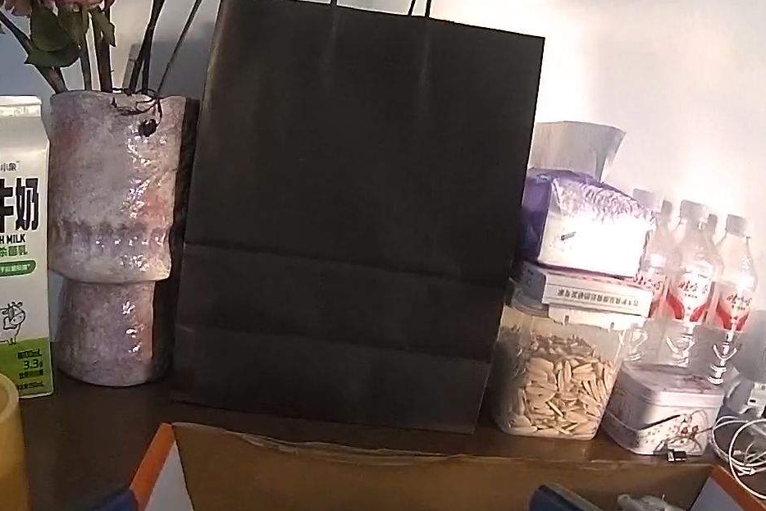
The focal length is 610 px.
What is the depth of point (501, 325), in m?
0.499
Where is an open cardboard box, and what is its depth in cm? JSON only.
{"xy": [421, 503], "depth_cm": 31.9}
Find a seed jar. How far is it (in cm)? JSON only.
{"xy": [553, 374], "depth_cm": 48.7}
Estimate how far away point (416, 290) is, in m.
0.470
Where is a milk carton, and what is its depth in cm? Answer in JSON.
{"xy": [3, 251], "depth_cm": 39.9}
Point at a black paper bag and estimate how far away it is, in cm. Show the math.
Pixel: (356, 218)
Edge pixels: (189, 194), (515, 239)
Size in pixels = sqrt((515 - 189)^2 + (239 - 194)^2) = 329 px
Physical size: about 25.1 cm
Distance = focal length * physical size / size in pixels = 610 * 25.1 / 329 = 46.5 cm
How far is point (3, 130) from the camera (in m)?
0.382
